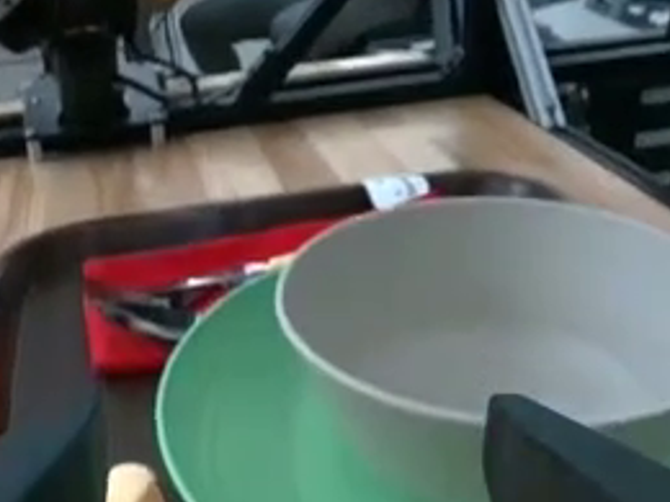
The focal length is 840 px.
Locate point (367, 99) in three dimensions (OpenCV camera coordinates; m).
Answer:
(0.027, -0.138, 0.779)

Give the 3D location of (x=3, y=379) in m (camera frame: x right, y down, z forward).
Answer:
(-0.163, 0.063, 0.393)

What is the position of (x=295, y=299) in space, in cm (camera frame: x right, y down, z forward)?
(-1.7, 2.0, 33.9)

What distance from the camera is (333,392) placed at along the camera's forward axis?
11.20 inches

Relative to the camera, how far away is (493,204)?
1.313ft

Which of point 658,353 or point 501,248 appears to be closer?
point 658,353

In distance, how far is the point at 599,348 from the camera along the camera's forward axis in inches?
14.80

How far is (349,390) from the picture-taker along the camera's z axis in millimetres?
274

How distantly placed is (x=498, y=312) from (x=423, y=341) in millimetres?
38

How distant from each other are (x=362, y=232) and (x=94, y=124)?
0.41 metres

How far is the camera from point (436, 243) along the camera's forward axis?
1.307 feet

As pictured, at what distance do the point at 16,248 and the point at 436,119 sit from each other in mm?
389

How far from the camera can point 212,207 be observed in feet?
1.76

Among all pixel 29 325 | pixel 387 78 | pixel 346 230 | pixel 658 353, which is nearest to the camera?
pixel 658 353

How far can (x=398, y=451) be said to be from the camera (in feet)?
0.94

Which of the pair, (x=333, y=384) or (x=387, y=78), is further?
(x=387, y=78)

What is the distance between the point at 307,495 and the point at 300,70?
578mm

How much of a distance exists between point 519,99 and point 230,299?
1.484ft

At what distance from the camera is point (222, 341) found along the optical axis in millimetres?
376

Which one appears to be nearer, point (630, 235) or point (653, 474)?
point (653, 474)

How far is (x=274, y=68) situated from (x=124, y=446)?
46.2cm

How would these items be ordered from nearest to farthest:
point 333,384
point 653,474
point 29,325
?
point 653,474, point 333,384, point 29,325

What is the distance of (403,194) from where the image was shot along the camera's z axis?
527 mm
